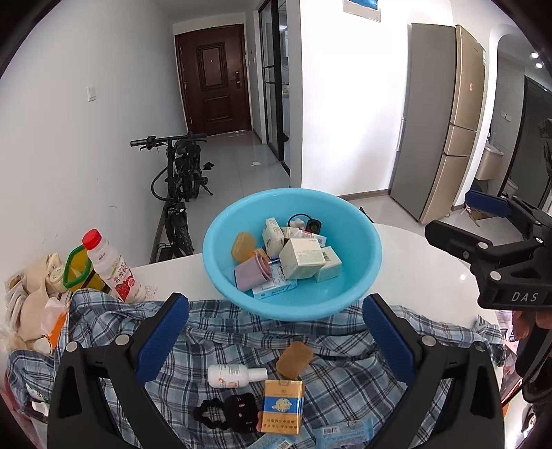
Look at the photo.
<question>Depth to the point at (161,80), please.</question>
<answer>approx. 1.813 m</answer>
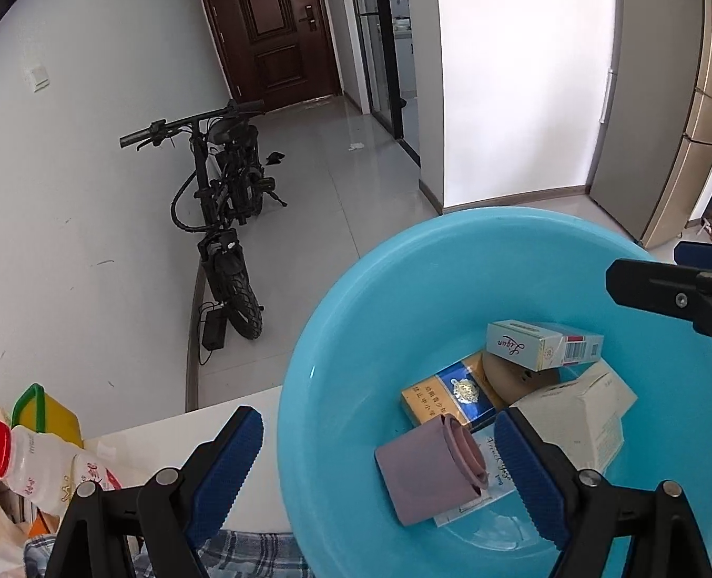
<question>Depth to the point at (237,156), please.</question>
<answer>approx. 1.362 m</answer>
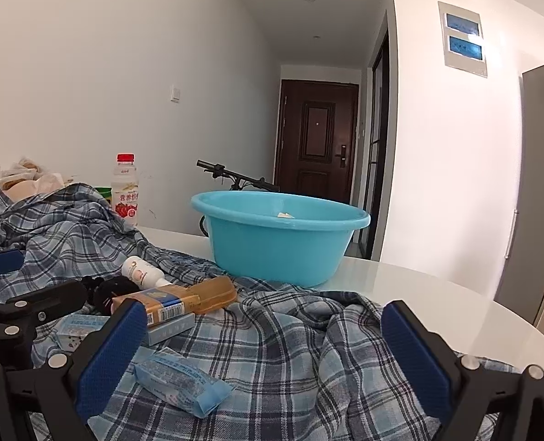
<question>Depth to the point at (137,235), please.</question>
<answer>approx. 0.477 m</answer>
